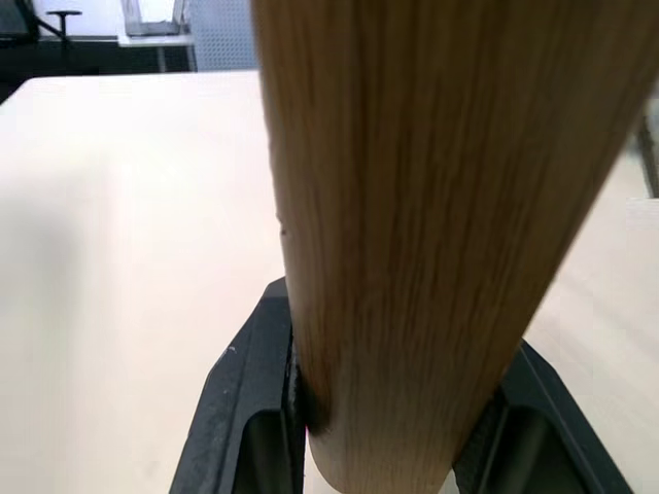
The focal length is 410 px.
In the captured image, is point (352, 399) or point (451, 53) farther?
point (352, 399)

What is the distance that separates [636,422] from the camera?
0.14 metres

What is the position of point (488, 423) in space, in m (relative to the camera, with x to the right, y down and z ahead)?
(0.025, 0.027, 0.061)

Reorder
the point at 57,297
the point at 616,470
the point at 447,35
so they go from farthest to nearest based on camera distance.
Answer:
the point at 57,297 → the point at 616,470 → the point at 447,35

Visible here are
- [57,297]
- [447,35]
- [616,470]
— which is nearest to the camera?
[447,35]

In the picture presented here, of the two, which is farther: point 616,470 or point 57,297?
point 57,297

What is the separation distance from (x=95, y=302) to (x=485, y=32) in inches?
8.33

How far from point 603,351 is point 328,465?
0.15 metres

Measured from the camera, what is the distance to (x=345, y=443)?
6.8 centimetres

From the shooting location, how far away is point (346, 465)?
0.239 feet

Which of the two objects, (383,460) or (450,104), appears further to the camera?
(383,460)

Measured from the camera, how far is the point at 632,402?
0.15m

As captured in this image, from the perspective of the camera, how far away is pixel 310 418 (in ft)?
0.23

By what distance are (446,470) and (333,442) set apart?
0.02 meters

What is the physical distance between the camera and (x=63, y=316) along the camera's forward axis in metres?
0.19

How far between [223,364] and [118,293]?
0.17m

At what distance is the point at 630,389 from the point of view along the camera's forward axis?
0.505 feet

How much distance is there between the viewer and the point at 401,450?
6.8cm

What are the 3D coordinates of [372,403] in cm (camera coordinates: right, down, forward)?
(0.7, 2.3, 6.0)

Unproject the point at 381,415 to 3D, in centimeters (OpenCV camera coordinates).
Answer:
(0.9, 2.6, 6.1)

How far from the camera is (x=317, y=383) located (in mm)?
61

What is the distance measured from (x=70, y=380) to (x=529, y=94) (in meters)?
0.18

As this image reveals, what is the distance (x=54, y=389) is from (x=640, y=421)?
0.22 metres
